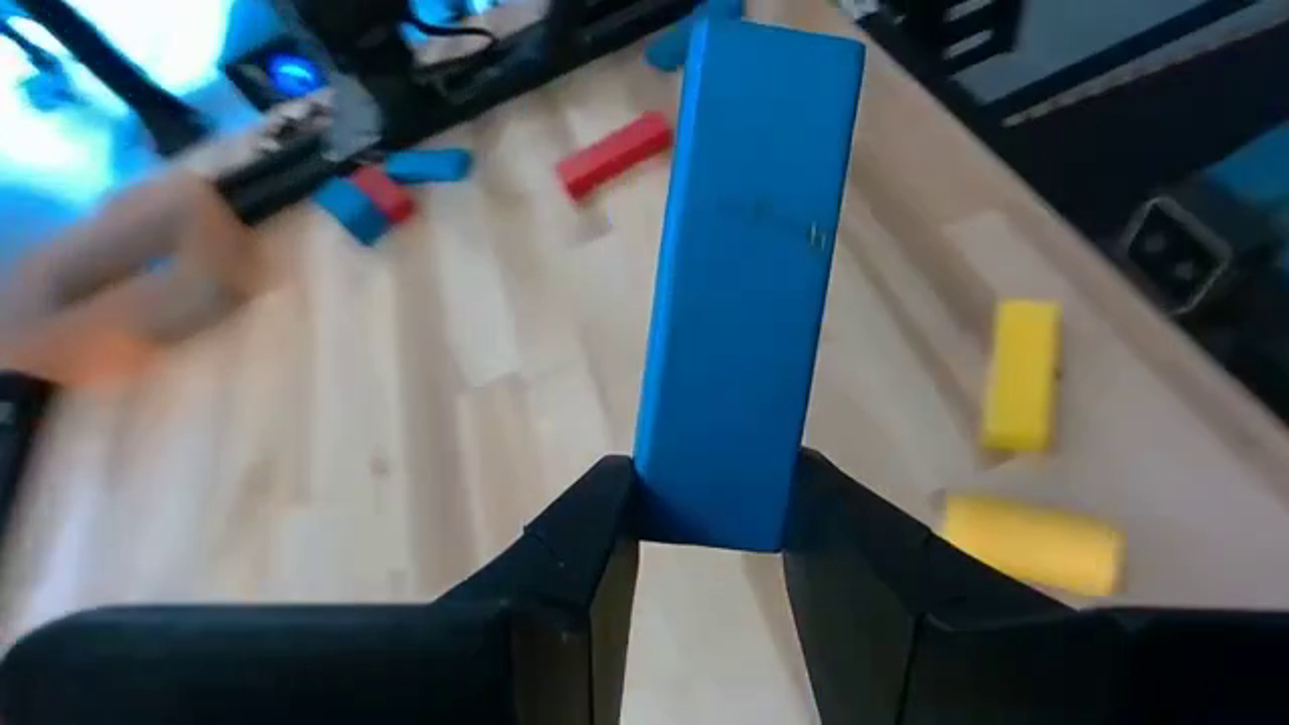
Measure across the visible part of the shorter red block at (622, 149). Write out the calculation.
Real span ≈ 8.7 cm
Opposite edges: (565, 183), (668, 123)
Span in pixels = √((668 - 565)² + (183 - 123)²) = 119 px
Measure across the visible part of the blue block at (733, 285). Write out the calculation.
Real span ≈ 2.5 cm
Opposite edges: (657, 274), (824, 300)
Span in pixels = √((824 - 657)² + (300 - 274)²) = 169 px
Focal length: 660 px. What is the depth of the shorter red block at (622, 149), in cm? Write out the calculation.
Depth = focal length × real span / span in pixels = 660 × 8.7 / 119 = 48.3 cm
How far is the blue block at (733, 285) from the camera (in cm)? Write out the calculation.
Depth = focal length × real span / span in pixels = 660 × 2.5 / 169 = 9.8 cm
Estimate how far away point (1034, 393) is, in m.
0.293
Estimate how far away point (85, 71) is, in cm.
276.0
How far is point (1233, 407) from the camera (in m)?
0.278
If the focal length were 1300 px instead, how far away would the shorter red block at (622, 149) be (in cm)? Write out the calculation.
Depth = focal length × real span / span in pixels = 1300 × 8.7 / 119 = 95.0 cm
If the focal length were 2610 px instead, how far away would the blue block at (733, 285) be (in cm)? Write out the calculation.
Depth = focal length × real span / span in pixels = 2610 × 2.5 / 169 = 38.6 cm
